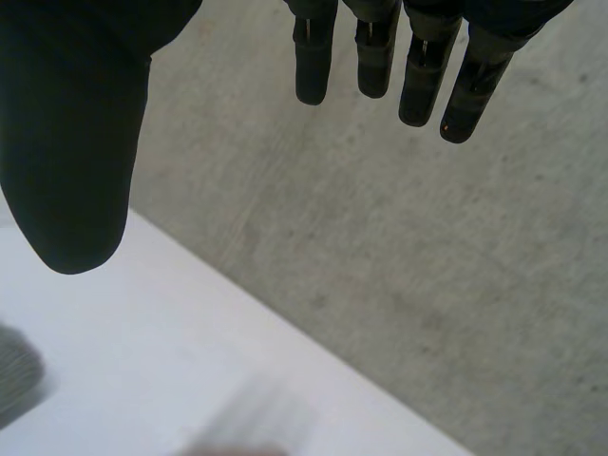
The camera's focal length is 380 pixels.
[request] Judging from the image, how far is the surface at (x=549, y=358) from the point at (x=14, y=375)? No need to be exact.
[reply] 719 mm.
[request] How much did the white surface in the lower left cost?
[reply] Can't tell from the photo.
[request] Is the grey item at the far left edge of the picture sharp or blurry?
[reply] It looks blurry.
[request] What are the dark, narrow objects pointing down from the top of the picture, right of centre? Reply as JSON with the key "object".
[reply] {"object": "robot fingers"}
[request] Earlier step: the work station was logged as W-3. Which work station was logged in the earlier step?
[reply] W-3
